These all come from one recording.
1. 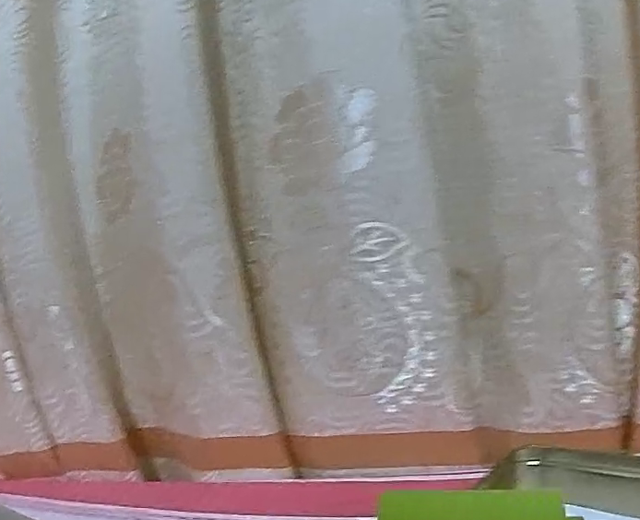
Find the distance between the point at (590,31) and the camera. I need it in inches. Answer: 13.7 inches.
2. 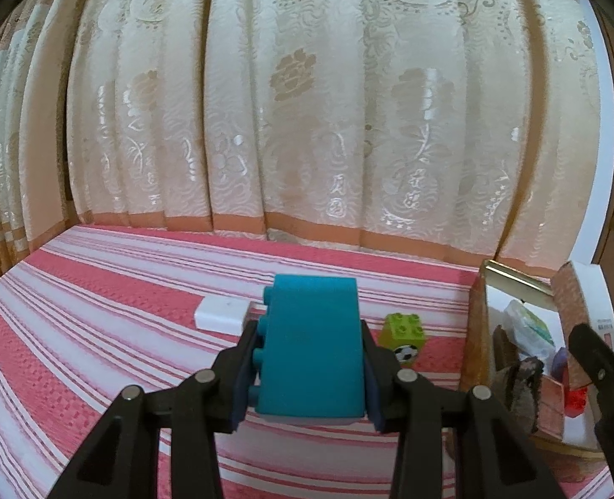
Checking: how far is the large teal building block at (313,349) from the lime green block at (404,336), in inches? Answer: 5.0 inches.
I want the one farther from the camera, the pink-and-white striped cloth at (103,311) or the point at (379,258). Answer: The point at (379,258).
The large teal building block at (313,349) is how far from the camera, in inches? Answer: 3.6 inches.
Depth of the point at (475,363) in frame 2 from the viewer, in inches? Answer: 6.7 inches.
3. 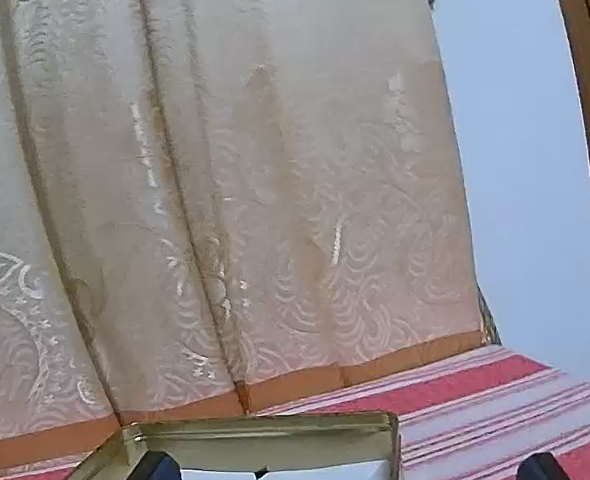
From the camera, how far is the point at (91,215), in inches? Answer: 15.3 inches.
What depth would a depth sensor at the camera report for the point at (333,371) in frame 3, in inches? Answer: 17.6 inches.
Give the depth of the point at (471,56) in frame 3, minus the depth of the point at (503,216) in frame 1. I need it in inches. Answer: 5.9 inches.
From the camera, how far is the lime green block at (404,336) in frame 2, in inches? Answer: 7.5 inches.
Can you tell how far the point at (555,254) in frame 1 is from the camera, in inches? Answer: 14.7 inches.
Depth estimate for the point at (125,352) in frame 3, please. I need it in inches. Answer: 15.9 inches.
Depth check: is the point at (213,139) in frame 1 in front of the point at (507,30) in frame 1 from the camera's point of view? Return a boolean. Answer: False
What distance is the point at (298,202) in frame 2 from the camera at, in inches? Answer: 15.7 inches.
